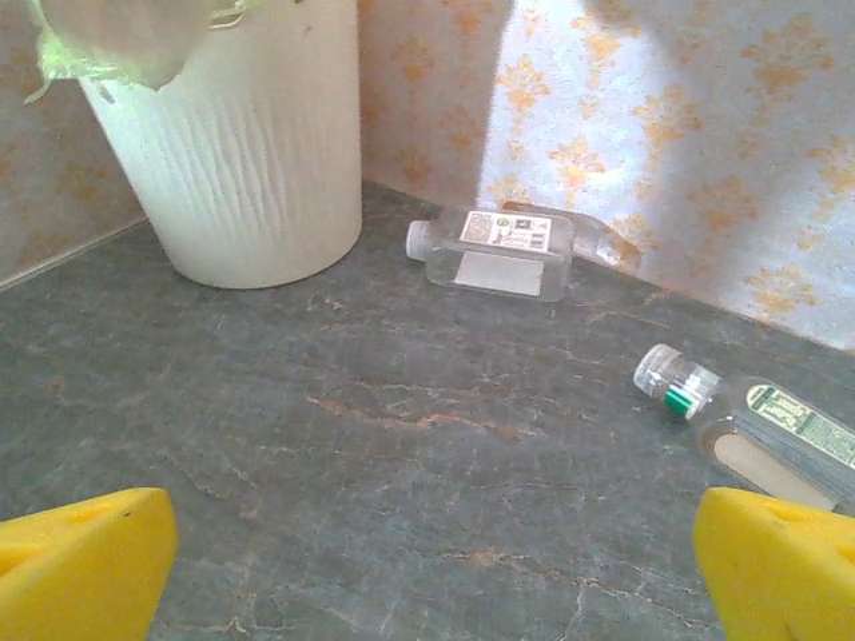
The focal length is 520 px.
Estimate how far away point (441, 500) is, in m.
0.358
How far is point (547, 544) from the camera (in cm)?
33.4
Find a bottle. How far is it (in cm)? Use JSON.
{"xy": [758, 430], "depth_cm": 34.2}
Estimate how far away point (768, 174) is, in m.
0.431
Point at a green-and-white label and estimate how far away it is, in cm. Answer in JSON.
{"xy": [770, 401], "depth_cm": 34.6}
